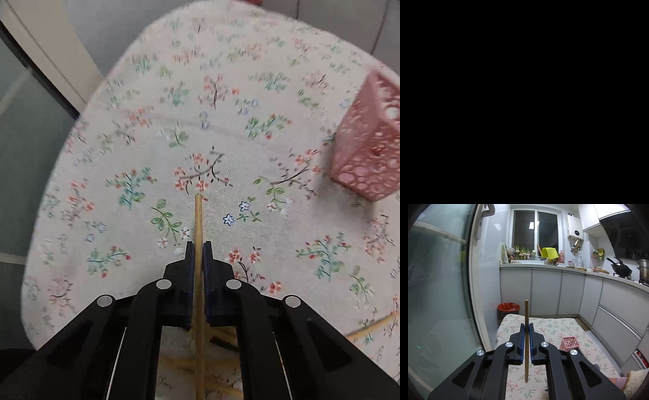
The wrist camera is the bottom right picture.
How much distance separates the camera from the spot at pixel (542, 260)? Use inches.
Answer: 62.1
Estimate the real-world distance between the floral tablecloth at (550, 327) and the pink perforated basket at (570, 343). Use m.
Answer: 0.237
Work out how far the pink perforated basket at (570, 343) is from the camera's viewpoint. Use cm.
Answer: 41.5
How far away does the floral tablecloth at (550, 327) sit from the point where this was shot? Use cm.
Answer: 64.5
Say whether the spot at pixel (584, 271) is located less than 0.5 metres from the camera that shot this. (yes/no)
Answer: no
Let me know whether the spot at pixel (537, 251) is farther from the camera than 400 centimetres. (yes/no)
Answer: no
